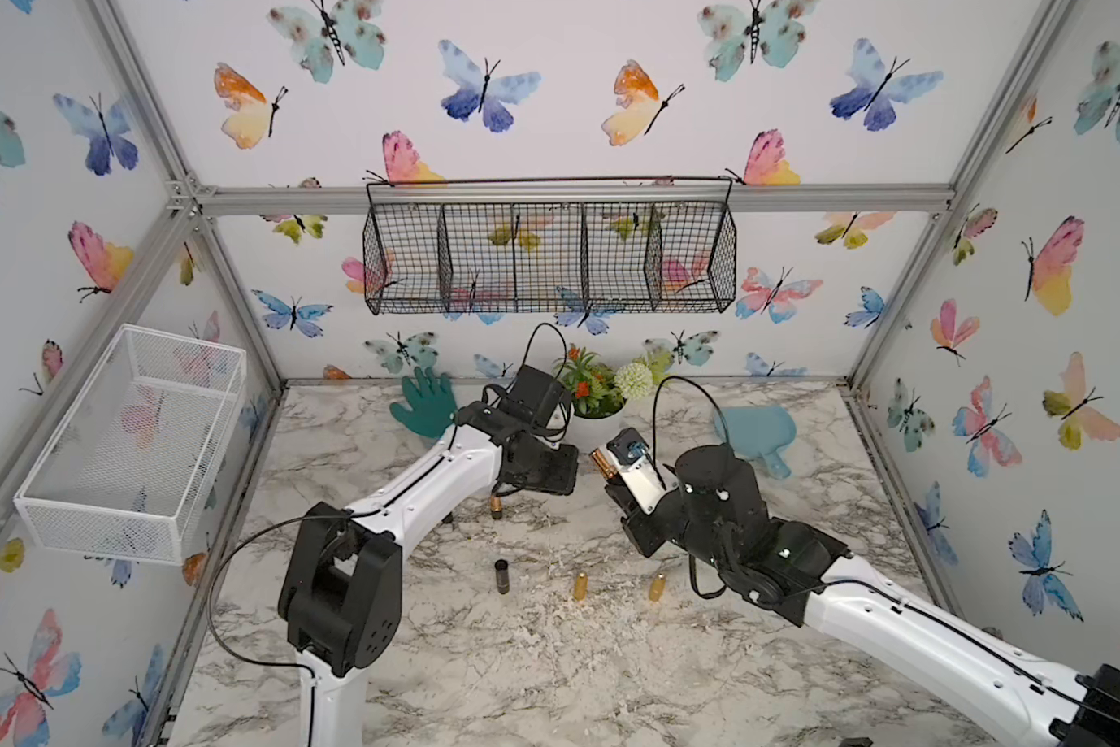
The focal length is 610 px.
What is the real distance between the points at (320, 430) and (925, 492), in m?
1.096
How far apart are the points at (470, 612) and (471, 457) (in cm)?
39.2
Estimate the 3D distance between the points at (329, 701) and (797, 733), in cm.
61.7
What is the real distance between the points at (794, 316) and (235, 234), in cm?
101.0
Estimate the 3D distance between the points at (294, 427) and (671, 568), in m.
0.738
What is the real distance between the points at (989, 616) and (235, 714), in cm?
114.0
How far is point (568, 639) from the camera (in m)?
0.902
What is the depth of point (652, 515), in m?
0.669
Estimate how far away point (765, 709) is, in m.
0.843
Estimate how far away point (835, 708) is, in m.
0.842
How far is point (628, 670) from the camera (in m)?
0.877
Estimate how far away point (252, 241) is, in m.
1.031
